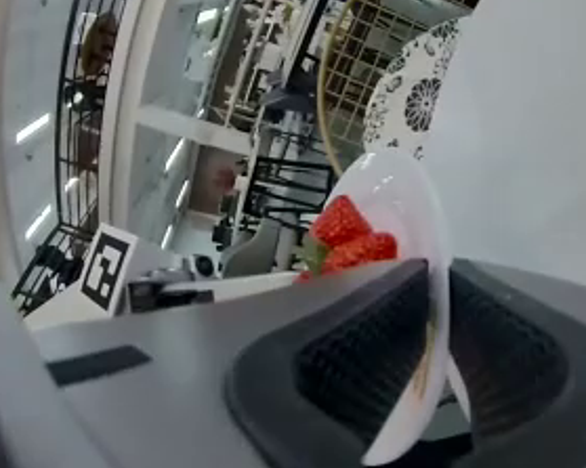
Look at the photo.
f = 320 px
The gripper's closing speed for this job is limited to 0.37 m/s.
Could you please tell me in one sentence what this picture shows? A gripper is holding the edge of a white dish with red strawberries in it, with a cluttered indoor workspace behind.
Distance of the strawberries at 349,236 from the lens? 0.15 metres
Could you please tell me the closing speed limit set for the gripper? The gripper's closing speed limit is 0.37 m/s.
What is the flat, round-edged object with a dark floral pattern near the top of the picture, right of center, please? A patterned white plate
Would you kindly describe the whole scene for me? The view appears turned on its side, with dark gripper fingers in the foreground pinching a white dish that holds strawberries. A pale surface fills the upper right, beside a white plate with a dark pattern and a gold-rimmed wire basket or rack. Behind them is an indoor space with furniture, dark metal frames and bright ceiling lights.
